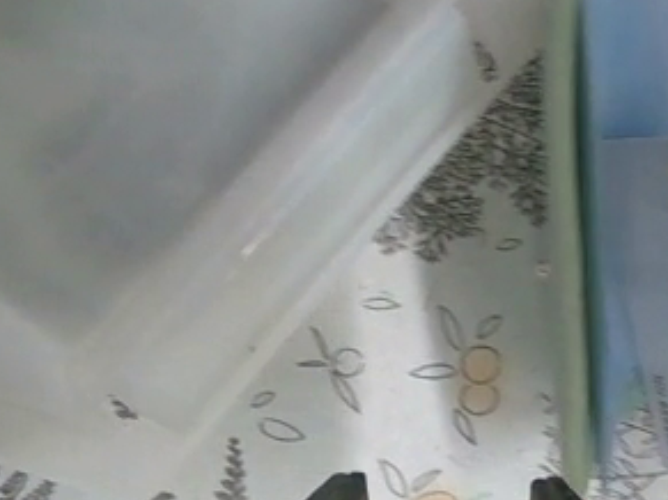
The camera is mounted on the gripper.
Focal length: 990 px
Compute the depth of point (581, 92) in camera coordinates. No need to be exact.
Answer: Depth: 0.17 metres.
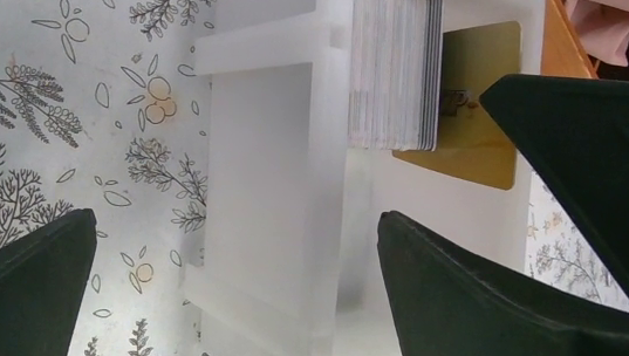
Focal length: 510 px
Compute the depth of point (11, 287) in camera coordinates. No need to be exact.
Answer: Depth: 0.09 metres.
